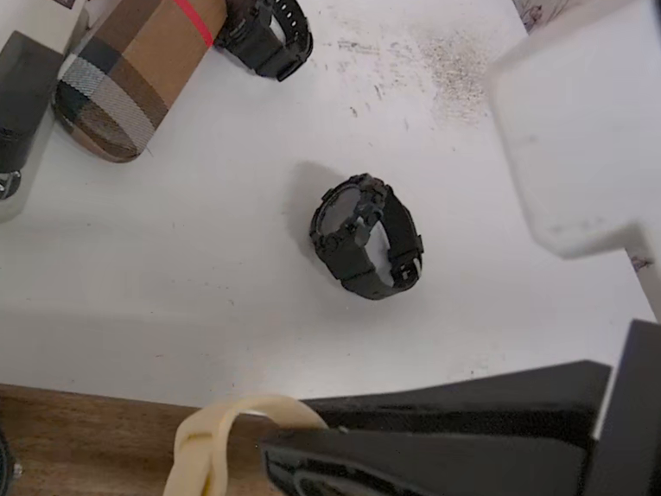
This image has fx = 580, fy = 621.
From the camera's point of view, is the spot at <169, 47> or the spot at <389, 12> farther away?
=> the spot at <389, 12>
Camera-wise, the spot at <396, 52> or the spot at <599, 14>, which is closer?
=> the spot at <599, 14>
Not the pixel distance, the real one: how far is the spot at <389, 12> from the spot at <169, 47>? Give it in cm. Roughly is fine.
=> 28 cm
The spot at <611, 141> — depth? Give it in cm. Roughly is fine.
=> 8 cm
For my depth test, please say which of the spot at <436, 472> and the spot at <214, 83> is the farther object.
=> the spot at <214, 83>
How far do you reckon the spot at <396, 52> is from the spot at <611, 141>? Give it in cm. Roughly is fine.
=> 50 cm
